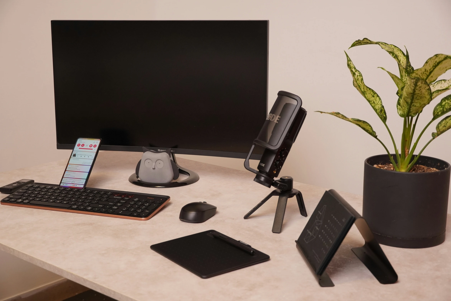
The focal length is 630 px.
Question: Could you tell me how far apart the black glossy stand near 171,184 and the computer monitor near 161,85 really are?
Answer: Roughly 0.24 metres in a straight line.

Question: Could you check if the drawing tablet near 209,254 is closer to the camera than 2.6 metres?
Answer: yep

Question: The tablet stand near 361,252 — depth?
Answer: It's about 1.16 metres away.

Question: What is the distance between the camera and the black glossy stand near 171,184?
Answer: The camera is 1.53 metres from the black glossy stand near 171,184.

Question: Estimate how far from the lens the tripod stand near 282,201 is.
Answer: It's about 1.30 metres away.

